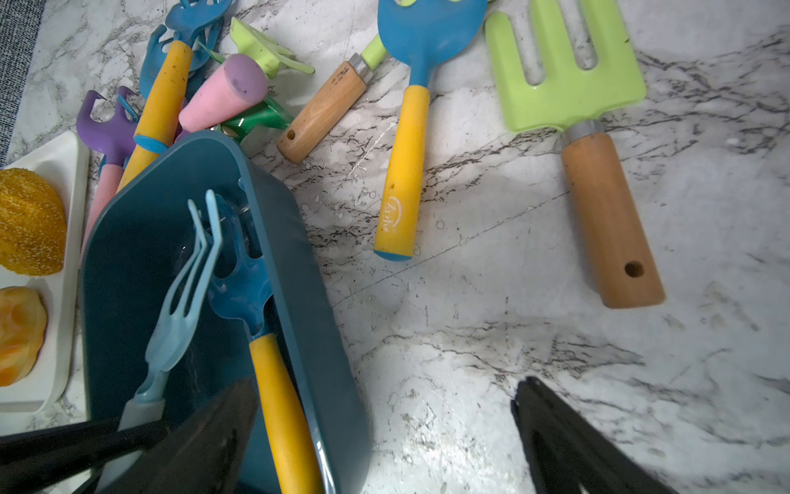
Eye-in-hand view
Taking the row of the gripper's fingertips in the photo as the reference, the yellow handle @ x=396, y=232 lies above it.
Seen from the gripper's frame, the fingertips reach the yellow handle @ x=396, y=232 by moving 1cm right, 2cm up and 9cm forward.
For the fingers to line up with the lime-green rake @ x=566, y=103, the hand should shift 10cm right.
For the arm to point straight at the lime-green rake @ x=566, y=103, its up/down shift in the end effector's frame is 8cm up.
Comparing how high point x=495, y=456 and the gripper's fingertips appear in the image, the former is lower.
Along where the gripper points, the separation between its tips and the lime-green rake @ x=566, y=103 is 11cm.
